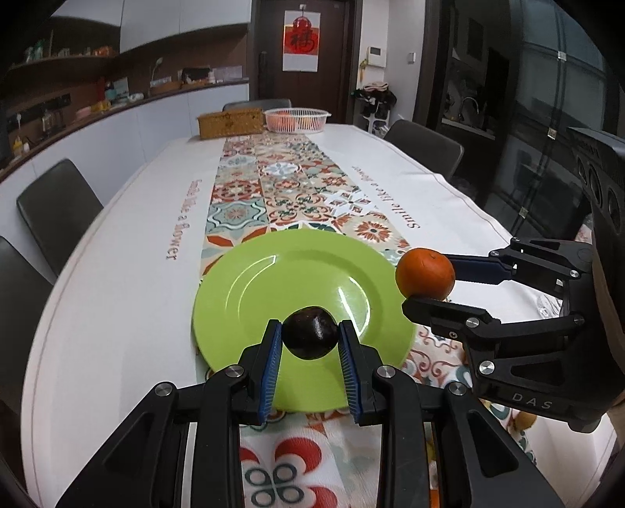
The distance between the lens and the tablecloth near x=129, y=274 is 26 centimetres.
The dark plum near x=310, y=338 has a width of 3 centimetres.
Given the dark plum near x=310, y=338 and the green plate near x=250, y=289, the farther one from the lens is the green plate.
